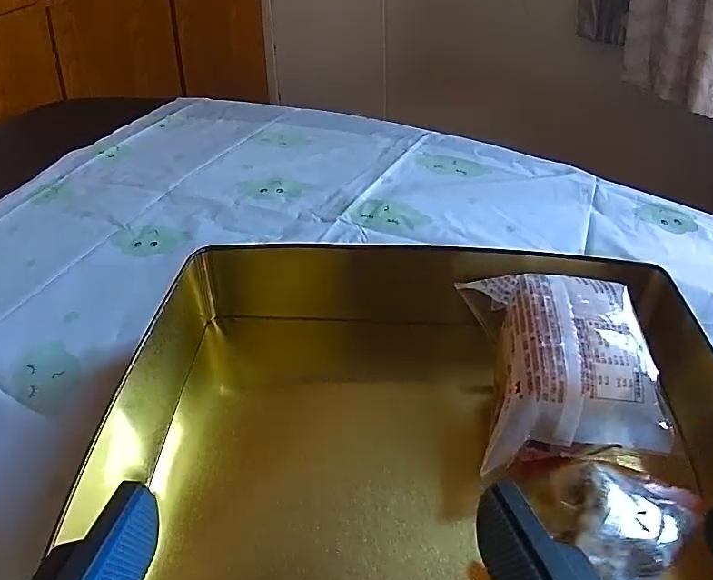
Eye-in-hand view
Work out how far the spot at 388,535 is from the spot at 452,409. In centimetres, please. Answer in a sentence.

The estimated distance from the spot at 452,409 to the spot at 388,535 is 8.0 cm.

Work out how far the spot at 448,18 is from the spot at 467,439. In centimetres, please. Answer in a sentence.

The estimated distance from the spot at 467,439 to the spot at 448,18 is 138.7 cm.

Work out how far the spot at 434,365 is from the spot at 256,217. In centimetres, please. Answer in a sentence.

The estimated distance from the spot at 256,217 to the spot at 434,365 is 20.7 cm.

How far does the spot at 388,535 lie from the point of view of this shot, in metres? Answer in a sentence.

The range from the camera to the spot at 388,535 is 0.223 m.

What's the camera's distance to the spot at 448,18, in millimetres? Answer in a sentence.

The distance from the camera to the spot at 448,18 is 1374 mm.

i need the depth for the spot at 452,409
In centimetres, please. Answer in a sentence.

Relative to the camera, the spot at 452,409 sits at a depth of 28.1 cm.

